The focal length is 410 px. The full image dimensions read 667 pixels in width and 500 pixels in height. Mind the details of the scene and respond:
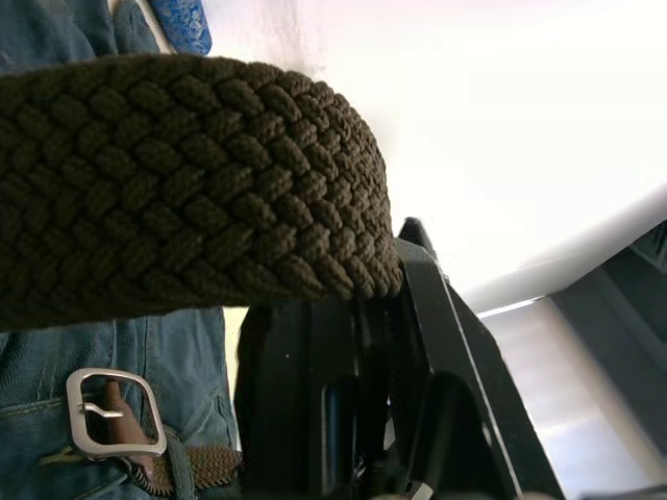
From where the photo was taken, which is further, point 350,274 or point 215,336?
point 215,336

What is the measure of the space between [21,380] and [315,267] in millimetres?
141

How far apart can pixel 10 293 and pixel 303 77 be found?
0.055 m

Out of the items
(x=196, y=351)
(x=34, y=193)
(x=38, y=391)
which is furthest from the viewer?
(x=196, y=351)

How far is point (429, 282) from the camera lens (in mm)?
72

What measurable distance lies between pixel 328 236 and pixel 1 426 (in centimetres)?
13.9

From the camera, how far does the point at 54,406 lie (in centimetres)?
15.0

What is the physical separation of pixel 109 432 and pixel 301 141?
0.166 m

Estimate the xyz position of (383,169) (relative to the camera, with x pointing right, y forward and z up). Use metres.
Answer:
(0.009, 0.073, 0.014)

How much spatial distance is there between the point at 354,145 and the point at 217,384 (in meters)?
0.314

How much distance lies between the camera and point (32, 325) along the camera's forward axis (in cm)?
6.5

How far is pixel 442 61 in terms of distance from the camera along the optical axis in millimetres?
857

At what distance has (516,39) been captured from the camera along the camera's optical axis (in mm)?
855

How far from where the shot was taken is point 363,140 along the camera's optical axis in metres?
0.070

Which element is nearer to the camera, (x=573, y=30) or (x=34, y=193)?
(x=34, y=193)

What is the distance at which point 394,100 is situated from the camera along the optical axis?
0.917 meters

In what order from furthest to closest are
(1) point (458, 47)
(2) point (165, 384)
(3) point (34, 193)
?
1. (1) point (458, 47)
2. (2) point (165, 384)
3. (3) point (34, 193)

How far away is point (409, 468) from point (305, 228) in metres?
0.041

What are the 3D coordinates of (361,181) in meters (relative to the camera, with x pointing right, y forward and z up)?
(0.005, 0.068, 0.011)

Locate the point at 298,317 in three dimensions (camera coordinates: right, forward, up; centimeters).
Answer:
(-0.6, 6.8, -1.2)

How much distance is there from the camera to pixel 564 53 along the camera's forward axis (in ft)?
3.054

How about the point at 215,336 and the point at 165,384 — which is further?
the point at 215,336

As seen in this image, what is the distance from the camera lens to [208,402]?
304 mm
